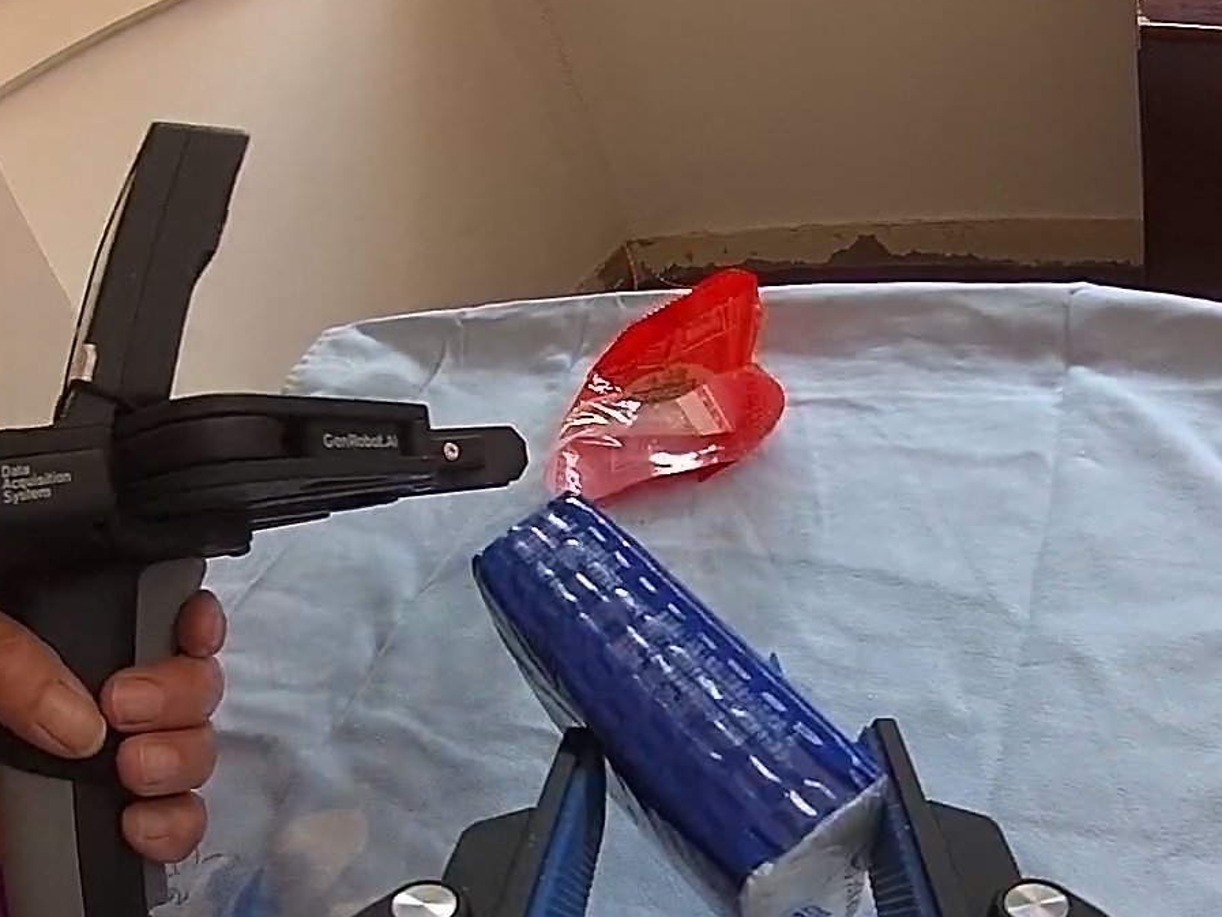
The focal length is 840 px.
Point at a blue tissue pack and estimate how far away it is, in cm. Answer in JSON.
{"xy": [736, 773], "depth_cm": 10.0}
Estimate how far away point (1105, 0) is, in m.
0.913
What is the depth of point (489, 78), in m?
1.163
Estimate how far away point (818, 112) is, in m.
1.227
